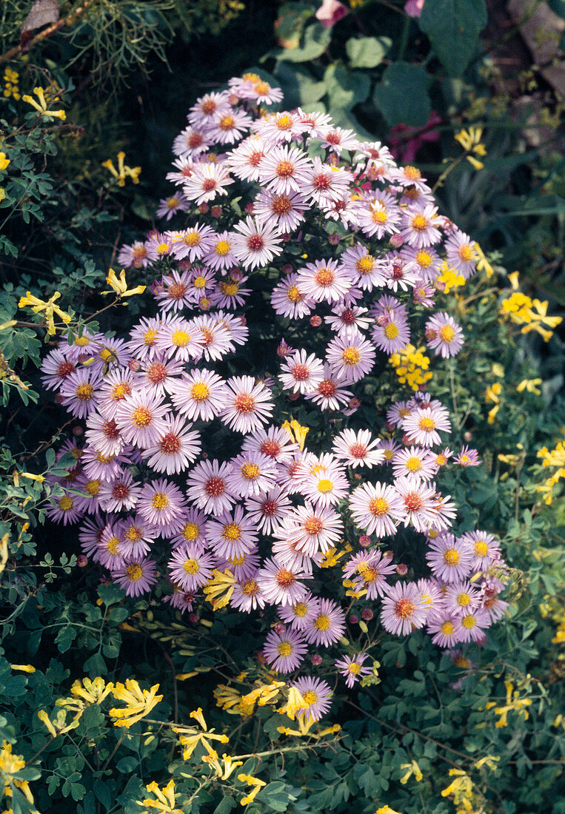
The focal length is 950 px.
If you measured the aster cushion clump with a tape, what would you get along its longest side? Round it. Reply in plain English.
Probably 34 centimeters.

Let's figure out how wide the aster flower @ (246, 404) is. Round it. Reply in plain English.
I'd estimate 3 centimeters.

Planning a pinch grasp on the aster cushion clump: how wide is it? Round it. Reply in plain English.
Around 21 centimeters, I'd say.

